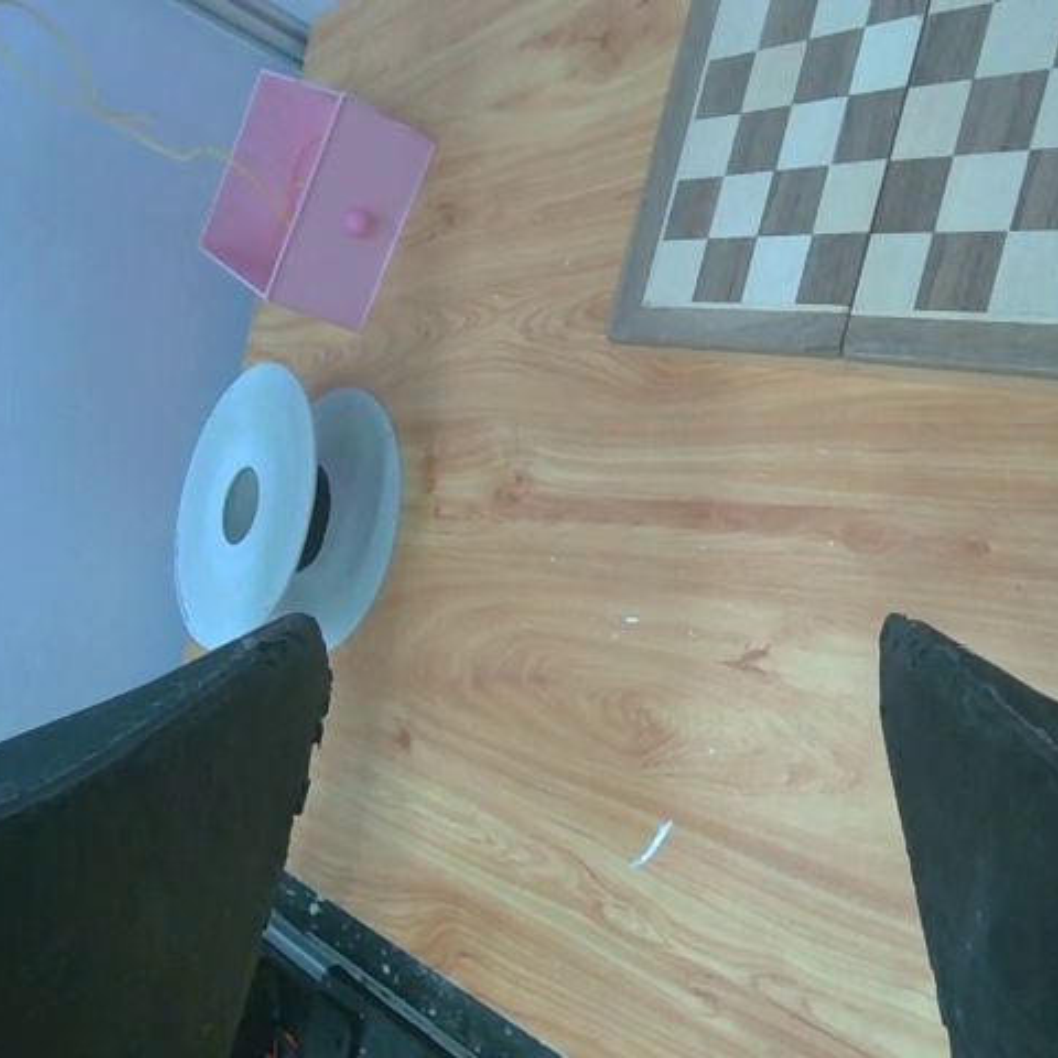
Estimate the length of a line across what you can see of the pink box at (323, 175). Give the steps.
Actual size ≈ 14.6 cm
Opposite edges: (279, 302), (352, 96)
Size in pixels = √((352 − 279)² + (302 − 96)²) = 219 px
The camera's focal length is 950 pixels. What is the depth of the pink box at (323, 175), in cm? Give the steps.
Distance = focal length × actual size / size in pixels = 950 × 14.6 / 219 = 63.3 cm
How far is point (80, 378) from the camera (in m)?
0.787
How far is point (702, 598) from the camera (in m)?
0.441
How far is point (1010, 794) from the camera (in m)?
0.093
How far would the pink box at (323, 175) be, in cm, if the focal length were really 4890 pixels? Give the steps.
Distance = focal length × actual size / size in pixels = 4890 × 14.6 / 219 = 326.0 cm
